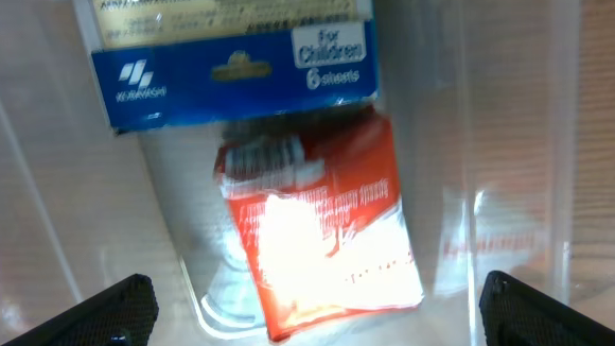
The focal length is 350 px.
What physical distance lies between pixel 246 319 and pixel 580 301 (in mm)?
198

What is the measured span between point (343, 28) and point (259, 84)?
0.035 m

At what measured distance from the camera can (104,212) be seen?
0.543 feet

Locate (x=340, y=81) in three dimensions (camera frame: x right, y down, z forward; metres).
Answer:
(0.012, -0.033, 0.124)

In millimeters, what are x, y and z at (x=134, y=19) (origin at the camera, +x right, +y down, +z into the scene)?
(-57, -51, 113)

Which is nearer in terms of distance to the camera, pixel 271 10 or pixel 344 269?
pixel 271 10

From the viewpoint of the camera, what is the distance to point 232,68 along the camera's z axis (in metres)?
0.121

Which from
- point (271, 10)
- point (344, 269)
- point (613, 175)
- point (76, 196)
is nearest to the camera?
point (271, 10)

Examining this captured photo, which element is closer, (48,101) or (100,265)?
(48,101)

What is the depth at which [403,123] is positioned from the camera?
0.541ft

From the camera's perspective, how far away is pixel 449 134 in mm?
168

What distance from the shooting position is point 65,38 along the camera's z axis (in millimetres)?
143

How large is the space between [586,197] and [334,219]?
0.151 m

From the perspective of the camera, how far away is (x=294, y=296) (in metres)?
0.143

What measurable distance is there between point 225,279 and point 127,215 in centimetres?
5.8

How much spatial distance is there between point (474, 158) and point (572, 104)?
55 millimetres

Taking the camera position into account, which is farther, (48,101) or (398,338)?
(398,338)

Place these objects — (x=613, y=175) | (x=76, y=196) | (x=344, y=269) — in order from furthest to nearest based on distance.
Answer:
(x=613, y=175) > (x=76, y=196) > (x=344, y=269)

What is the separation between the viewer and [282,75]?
4.82 inches

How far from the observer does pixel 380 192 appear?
5.29 inches

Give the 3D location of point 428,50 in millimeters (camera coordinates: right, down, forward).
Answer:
(56, -56, 156)

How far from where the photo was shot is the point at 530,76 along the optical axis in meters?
0.164

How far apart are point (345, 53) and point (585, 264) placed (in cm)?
19.2
